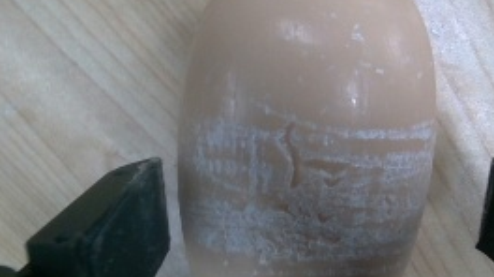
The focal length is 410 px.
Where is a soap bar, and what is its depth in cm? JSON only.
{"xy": [307, 118], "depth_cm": 6.9}
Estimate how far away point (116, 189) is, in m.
0.07
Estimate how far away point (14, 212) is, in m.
0.11
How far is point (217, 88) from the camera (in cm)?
7.2
